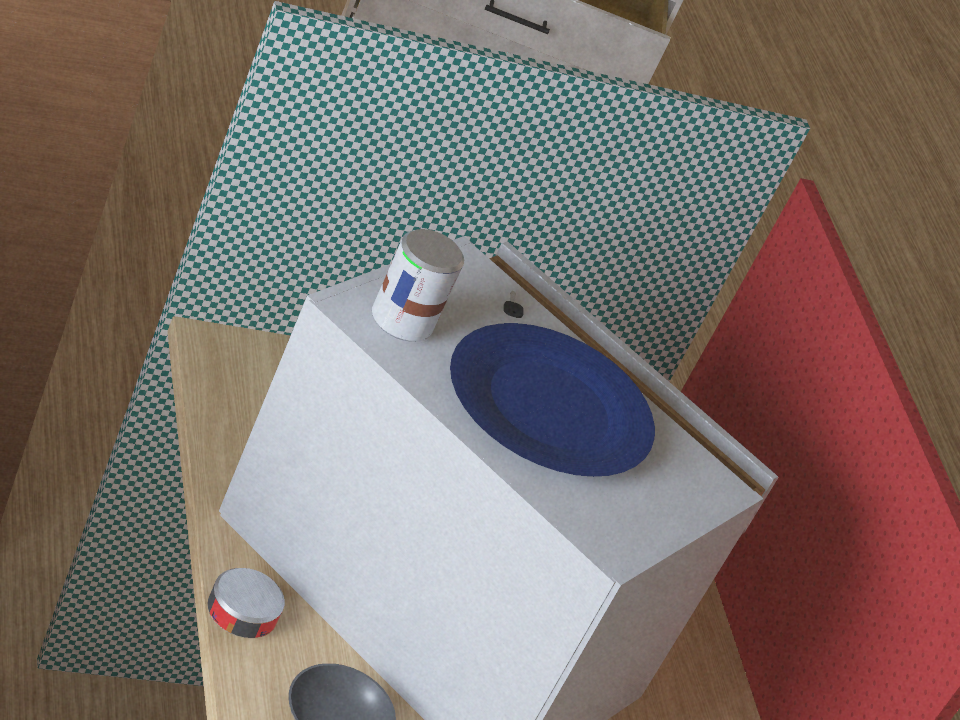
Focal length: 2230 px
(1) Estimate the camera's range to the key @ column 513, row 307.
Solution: ~8.6 feet
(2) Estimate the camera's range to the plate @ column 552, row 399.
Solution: ~8.3 feet
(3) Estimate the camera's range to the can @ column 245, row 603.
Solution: ~8.4 feet
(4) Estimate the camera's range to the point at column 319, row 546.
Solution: ~8.5 feet
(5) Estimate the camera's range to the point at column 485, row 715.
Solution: ~8.2 feet
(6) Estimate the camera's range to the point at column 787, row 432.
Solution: ~9.6 feet
